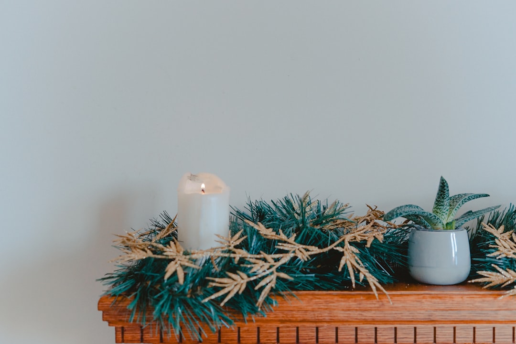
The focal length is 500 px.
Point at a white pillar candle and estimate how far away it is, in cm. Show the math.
Location: (202, 211)
Edge pixels: (199, 249), (203, 173)
Size in pixels = sqrt((203 - 199)^2 + (249 - 173)^2) = 76 px
Physical size: about 10.4 cm
Depth = focal length * physical size / size in pixels = 500 * 10.4 / 76 = 68.4 cm
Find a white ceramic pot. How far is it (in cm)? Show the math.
Location: (439, 255)
Edge pixels: (408, 251), (470, 261)
Size in pixels = sqrt((470 - 408)^2 + (261 - 251)^2) = 63 px
Physical size: about 8.6 cm
Depth = focal length * physical size / size in pixels = 500 * 8.6 / 63 = 68.3 cm
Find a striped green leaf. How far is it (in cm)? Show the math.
Location: (416, 212)
Edge pixels: (391, 210), (444, 223)
Size in pixels = sqrt((444 - 391)^2 + (223 - 210)^2) = 55 px
Physical size: about 7.5 cm
Depth = focal length * physical size / size in pixels = 500 * 7.5 / 55 = 68.2 cm
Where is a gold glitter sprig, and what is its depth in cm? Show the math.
Location: (263, 260)
Edge pixels: (118, 260), (394, 227)
Size in pixels = sqrt((394 - 118)^2 + (260 - 227)^2) = 278 px
Physical size: about 36.6 cm
Depth = focal length * physical size / size in pixels = 500 * 36.6 / 278 = 65.8 cm
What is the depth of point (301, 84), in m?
0.859
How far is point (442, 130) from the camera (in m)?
0.852
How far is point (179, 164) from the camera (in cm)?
85.6
